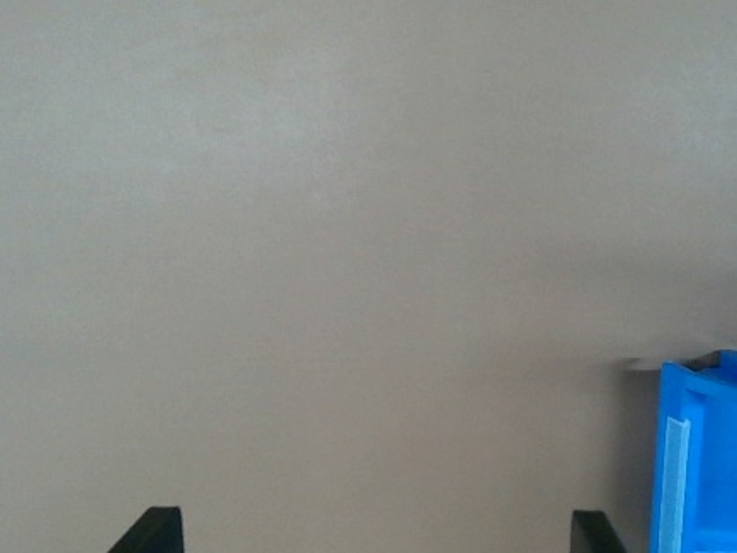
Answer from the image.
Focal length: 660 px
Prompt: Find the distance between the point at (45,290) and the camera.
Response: 68.1 cm

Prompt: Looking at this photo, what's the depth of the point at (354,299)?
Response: 65.2 cm

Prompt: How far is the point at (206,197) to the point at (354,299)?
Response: 17.3 cm

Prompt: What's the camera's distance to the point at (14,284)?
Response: 68.3 cm

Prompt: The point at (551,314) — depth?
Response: 63.6 cm

